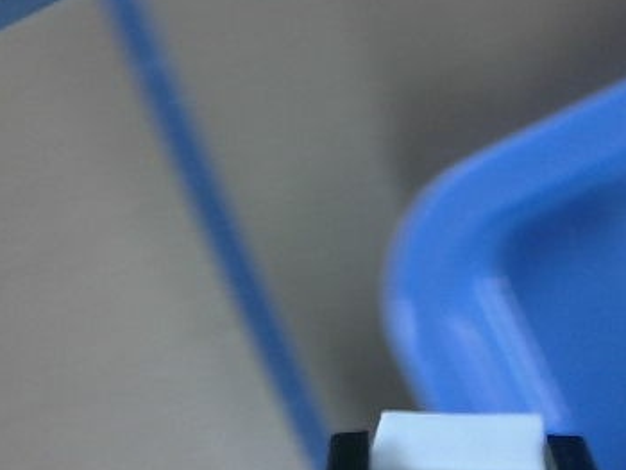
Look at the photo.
The actual distance between the surface at (x=260, y=104) and the surface at (x=603, y=331) is close to 113 mm.
The picture puts the surface at (x=54, y=338) at a depth of 258 mm.
Straight-line distance, the surface at (x=558, y=122) to the surface at (x=22, y=401): 179 mm.
For the surface at (x=179, y=342) versus the surface at (x=558, y=122), the deeper object is the surface at (x=179, y=342).
The real-world distance between the surface at (x=201, y=238) and the surface at (x=179, y=342) is approximately 32 mm.
The surface at (x=603, y=331) lies at roughly 222 mm from the camera.
Comparing the surface at (x=22, y=401) and the surface at (x=260, y=104), the smaller distance from the camera belongs to the surface at (x=260, y=104).
